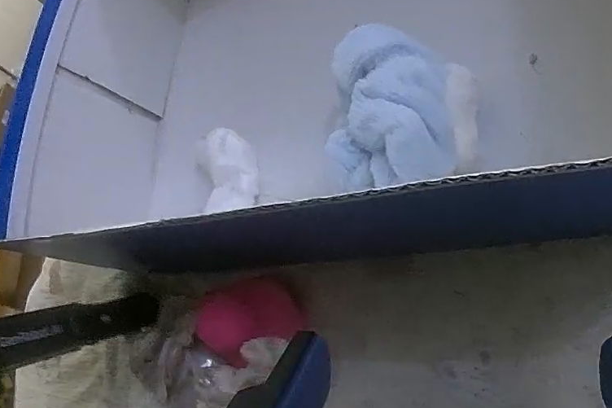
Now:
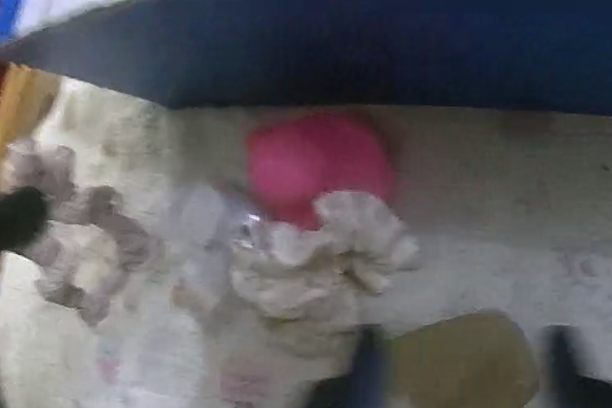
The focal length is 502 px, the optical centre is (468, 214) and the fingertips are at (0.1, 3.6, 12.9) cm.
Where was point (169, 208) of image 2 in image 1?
[151, 357]
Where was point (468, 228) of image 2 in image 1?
[360, 352]
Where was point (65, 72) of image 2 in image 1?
[48, 256]
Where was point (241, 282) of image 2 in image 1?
out of view
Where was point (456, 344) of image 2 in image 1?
out of view
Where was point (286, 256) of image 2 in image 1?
[228, 388]
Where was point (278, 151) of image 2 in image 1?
[217, 313]
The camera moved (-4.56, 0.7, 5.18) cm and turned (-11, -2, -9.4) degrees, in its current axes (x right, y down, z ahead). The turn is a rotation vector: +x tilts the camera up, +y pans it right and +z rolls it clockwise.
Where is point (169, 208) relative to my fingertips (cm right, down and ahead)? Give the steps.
In image 1: (151, 357)
Lens distortion: too large to triangulate
Depth ≈ 20.6 cm
Right of the camera ≈ -14.1 cm
Down from the camera ≈ -0.3 cm
From the fingertips = (right, down, depth) - fingertips = (-14.1, -0.3, 20.6) - (0.1, 3.6, 12.9) = (-14.2, -3.9, 7.7) cm
Would closing now pinch that exact spot? no
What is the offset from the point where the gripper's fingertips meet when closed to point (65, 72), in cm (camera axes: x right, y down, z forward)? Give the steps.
In image 1: (48, 256)
Lens distortion: too large to triangulate
Depth ≈ 15.2 cm
Right of the camera ≈ -16.8 cm
Down from the camera ≈ -5.9 cm
From the fingertips = (right, down, depth) - fingertips = (-16.8, -5.9, 15.2) - (0.1, 3.6, 12.9) = (-16.9, -9.5, 2.3) cm
Would closing now pinch that exact spot? no
